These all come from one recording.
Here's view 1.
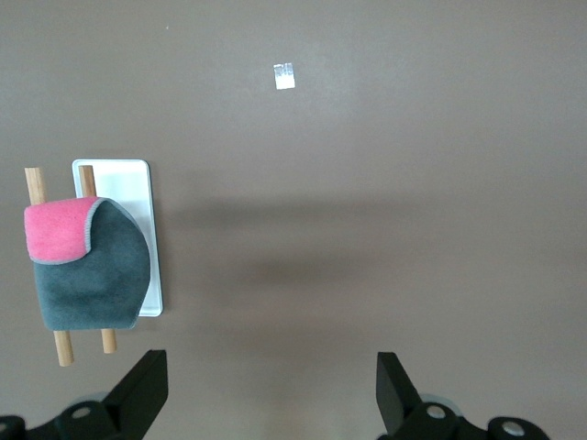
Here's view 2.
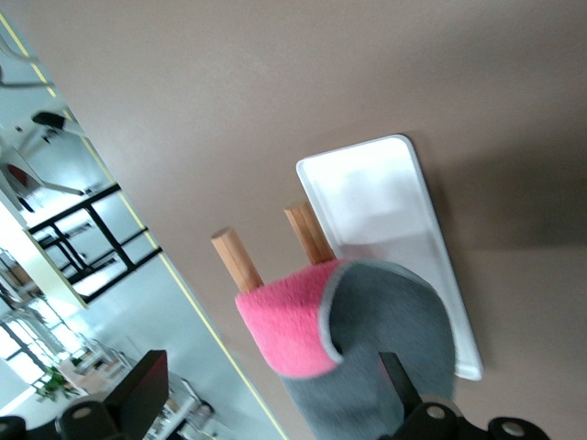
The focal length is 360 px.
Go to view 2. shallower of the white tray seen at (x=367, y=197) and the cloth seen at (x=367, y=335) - The cloth
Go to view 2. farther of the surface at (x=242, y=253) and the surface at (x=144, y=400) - The surface at (x=242, y=253)
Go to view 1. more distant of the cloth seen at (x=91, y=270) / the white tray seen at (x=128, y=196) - The white tray
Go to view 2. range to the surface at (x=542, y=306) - 0.24 m
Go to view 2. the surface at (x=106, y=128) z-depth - 0.46 m
